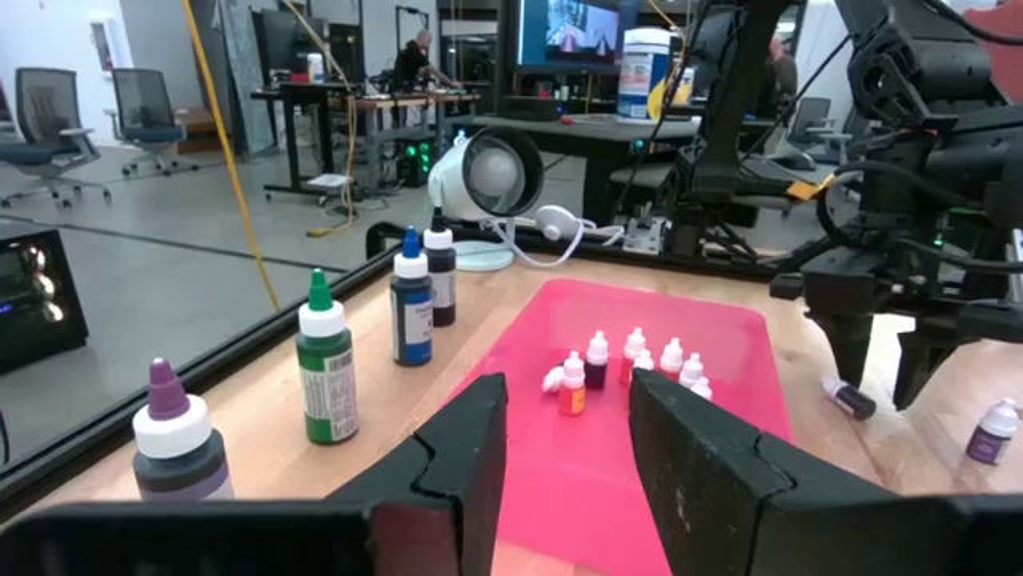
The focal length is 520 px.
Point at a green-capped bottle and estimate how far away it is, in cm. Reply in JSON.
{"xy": [325, 335], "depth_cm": 31.9}
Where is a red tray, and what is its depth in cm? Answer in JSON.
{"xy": [577, 517], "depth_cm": 26.2}
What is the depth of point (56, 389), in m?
1.719
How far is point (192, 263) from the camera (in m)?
2.867
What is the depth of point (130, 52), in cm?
403.5
